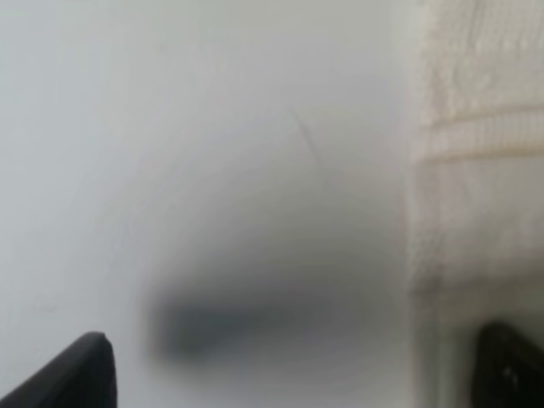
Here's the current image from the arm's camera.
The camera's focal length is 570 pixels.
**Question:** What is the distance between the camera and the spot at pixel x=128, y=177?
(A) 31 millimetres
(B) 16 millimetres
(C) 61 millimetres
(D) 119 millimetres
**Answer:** D

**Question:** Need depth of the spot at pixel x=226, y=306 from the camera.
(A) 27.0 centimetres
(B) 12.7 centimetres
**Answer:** B

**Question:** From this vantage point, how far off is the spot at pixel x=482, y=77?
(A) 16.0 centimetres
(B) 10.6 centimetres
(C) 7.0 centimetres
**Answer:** B

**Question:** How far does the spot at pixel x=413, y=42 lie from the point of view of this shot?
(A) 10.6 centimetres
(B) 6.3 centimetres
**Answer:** A

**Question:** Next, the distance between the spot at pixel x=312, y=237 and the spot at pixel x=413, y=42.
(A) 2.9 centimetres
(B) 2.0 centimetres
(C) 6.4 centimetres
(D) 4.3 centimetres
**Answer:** D

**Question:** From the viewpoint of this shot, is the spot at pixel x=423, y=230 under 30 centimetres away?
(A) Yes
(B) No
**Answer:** A

